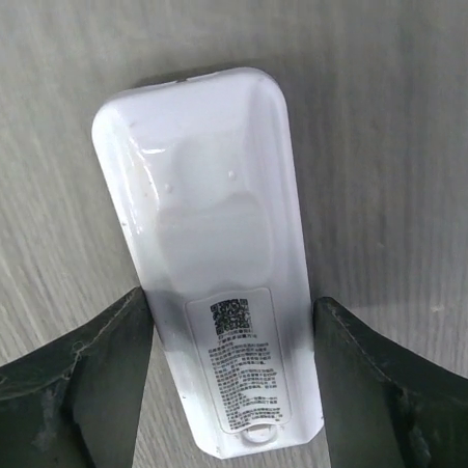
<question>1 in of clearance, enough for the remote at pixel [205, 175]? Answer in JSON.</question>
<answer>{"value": false}</answer>
